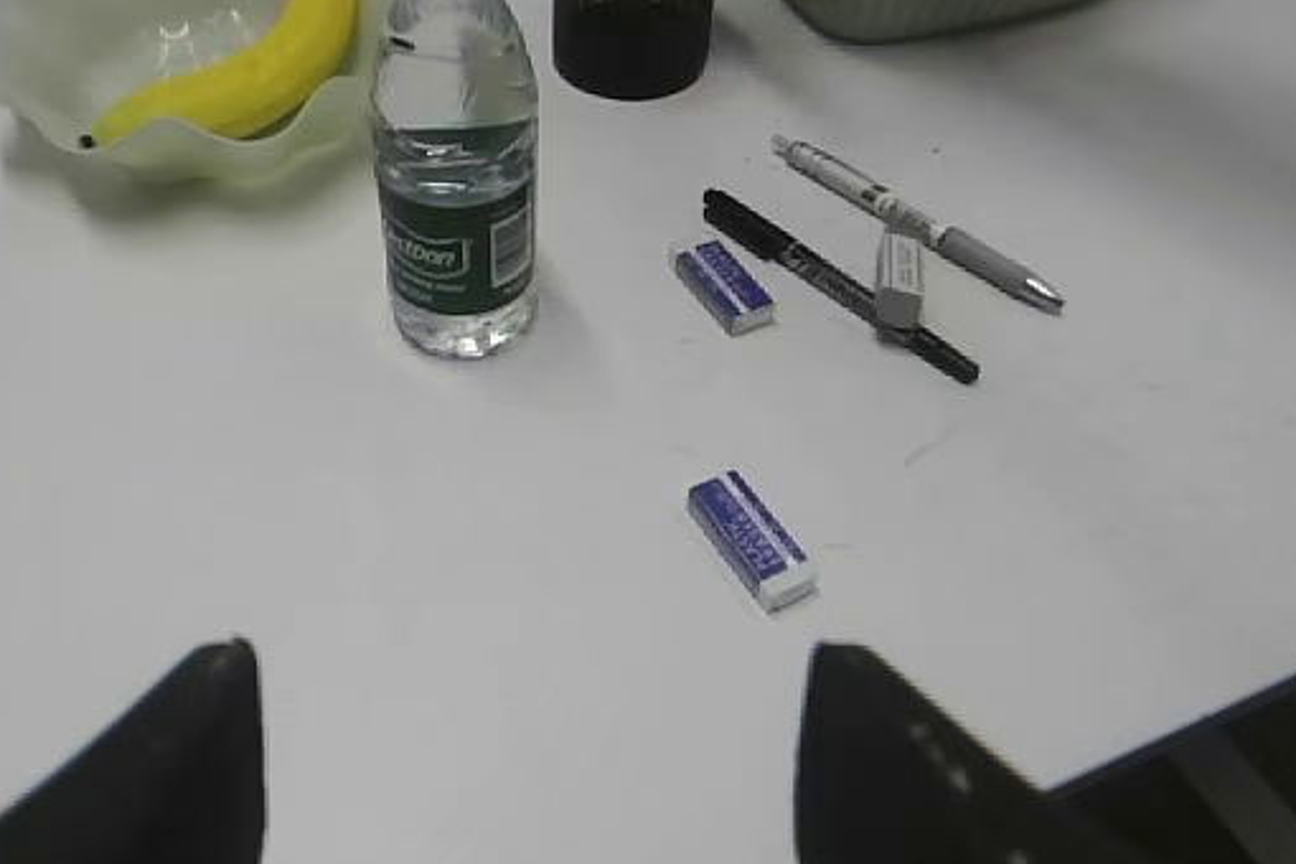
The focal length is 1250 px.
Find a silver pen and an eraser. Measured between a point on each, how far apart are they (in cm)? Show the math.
Silver pen: pixel (964, 250), depth ≈ 51.7 cm
Eraser: pixel (748, 537), depth ≈ 41.7 cm
Gap in the image plane ≈ 15.3 cm
Depth gap = 51.7 - 41.7 = 10.0 cm
Total distance = sqrt(gap in the image plane^2 + depth gap^2) = sqrt(15.3^2 + 10.0^2) = 18.3 cm
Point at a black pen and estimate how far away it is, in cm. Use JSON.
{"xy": [743, 224], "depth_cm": 52.9}
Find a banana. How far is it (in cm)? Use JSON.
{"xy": [235, 97], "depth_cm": 55.7}
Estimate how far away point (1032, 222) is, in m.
0.537
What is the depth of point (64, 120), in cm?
56.6
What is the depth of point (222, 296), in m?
0.514
